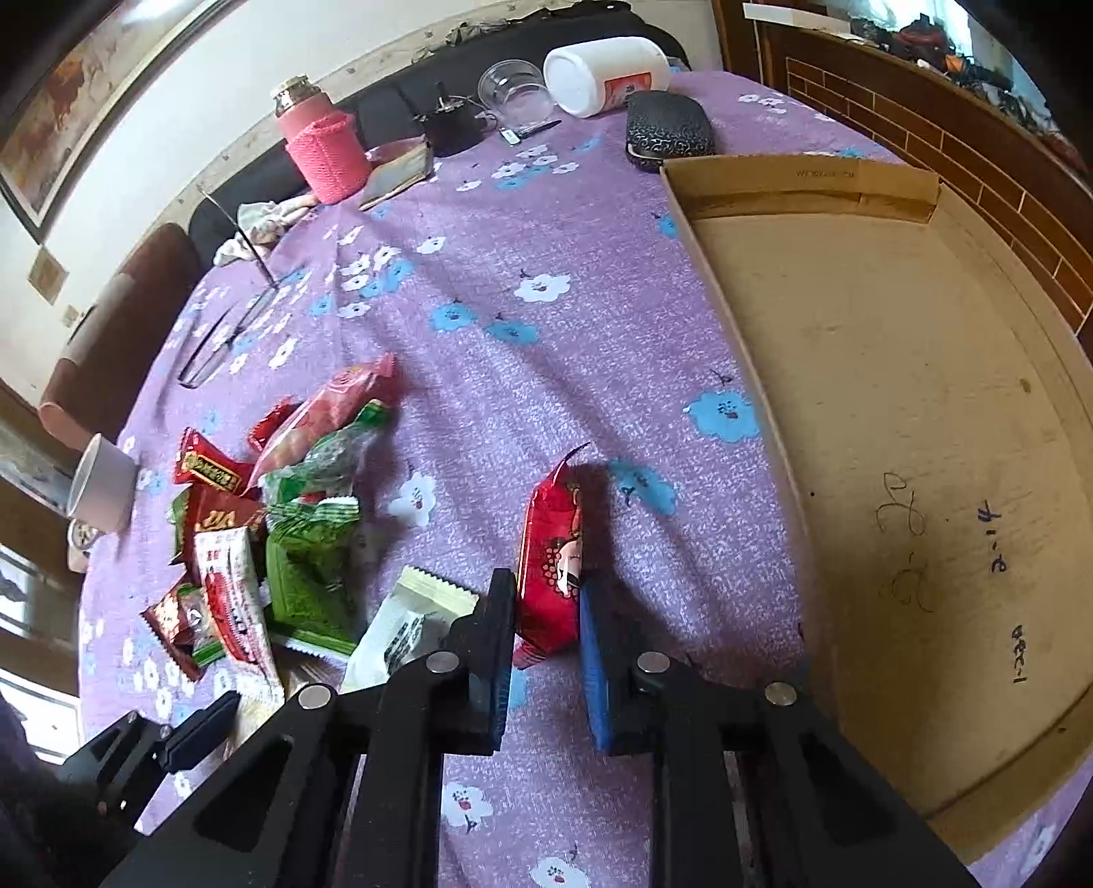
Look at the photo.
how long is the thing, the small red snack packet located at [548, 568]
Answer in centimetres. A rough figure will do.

5 centimetres.

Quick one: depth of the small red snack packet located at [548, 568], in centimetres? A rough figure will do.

11 centimetres.

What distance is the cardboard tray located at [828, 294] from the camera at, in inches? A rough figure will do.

6 inches.

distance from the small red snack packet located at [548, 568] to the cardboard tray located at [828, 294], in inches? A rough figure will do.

7 inches.

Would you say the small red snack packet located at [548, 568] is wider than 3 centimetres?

Nope.

